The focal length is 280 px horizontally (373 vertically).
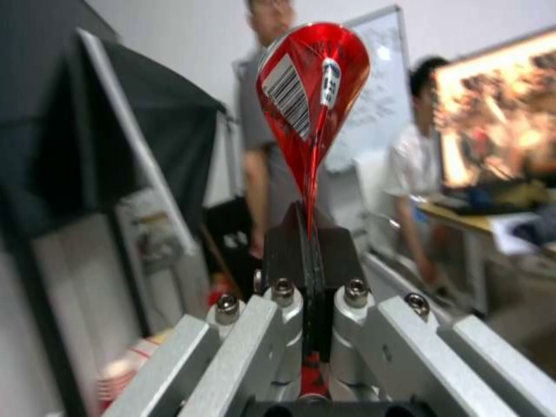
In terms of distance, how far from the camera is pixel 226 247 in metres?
2.585

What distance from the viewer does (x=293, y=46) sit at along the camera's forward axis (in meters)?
0.125

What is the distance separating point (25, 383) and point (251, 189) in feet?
2.517

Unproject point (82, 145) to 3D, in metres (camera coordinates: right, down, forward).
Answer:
(-0.608, -0.148, 0.855)

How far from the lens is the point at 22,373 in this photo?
70.4 centimetres

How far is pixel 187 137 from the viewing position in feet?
3.841

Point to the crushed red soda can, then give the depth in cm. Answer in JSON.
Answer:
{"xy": [313, 93], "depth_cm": 12.4}

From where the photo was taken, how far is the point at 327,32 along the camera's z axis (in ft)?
0.396

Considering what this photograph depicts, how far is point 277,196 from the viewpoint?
3.603 ft

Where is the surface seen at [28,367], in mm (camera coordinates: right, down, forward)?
(-650, 306, 719)

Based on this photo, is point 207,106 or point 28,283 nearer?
point 28,283

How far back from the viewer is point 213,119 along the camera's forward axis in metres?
1.296

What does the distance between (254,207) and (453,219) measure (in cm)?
73.4

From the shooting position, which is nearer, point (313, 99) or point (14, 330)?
point (313, 99)

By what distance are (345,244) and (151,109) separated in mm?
1112

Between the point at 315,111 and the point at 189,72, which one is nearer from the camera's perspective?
the point at 315,111

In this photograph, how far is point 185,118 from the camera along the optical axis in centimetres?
117.3

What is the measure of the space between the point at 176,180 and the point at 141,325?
0.532 m
